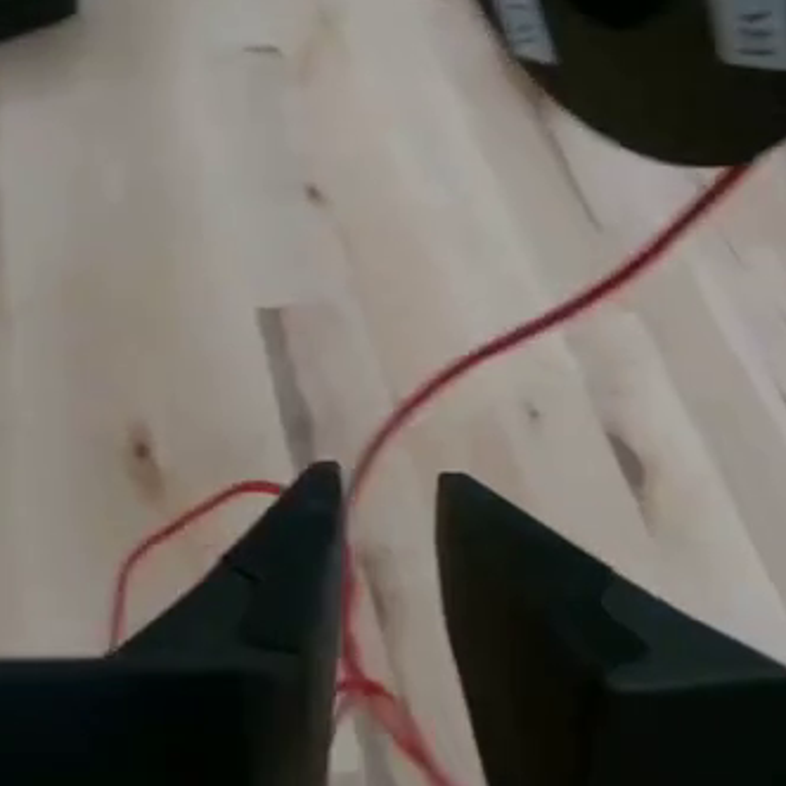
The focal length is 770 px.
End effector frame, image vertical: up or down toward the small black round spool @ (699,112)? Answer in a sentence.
As shown by the wrist cam, the gripper reaches the small black round spool @ (699,112) in aim by moving up.

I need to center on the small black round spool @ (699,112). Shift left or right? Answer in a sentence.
From the hand's current position, the small black round spool @ (699,112) is to the right.

